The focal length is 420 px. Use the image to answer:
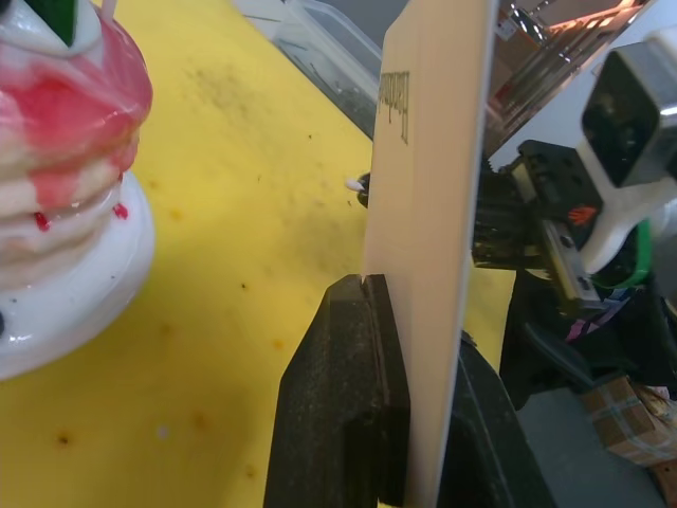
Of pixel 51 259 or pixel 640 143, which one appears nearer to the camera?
pixel 51 259

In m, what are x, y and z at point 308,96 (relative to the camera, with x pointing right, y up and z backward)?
(-0.026, 0.134, -0.354)

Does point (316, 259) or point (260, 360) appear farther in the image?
point (316, 259)

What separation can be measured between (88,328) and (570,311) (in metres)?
0.168

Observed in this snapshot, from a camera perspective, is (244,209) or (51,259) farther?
(244,209)

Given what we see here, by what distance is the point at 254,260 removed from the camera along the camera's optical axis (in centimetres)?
18.8

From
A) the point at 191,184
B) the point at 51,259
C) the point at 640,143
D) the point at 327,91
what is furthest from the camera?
the point at 327,91

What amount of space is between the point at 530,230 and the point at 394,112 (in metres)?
0.120

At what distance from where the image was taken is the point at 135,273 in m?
0.136

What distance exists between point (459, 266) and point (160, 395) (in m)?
0.109

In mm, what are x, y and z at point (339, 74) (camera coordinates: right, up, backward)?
(0, 180, -417)

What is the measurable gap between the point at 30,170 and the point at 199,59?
0.729 feet

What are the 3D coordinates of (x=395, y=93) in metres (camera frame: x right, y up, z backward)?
(0.012, 0.035, -0.091)

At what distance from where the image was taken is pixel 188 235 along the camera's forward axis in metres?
0.173

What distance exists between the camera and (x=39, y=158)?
86 mm

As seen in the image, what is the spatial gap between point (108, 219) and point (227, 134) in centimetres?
11.7

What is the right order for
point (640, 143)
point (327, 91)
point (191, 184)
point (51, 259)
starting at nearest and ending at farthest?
point (51, 259) → point (640, 143) → point (191, 184) → point (327, 91)

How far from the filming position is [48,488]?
0.097 meters

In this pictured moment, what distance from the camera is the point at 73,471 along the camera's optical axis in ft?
0.334

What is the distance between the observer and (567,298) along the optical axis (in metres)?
0.162

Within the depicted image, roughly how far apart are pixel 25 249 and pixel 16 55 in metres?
0.045

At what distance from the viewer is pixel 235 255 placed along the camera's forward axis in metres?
0.182

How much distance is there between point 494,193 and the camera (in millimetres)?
192
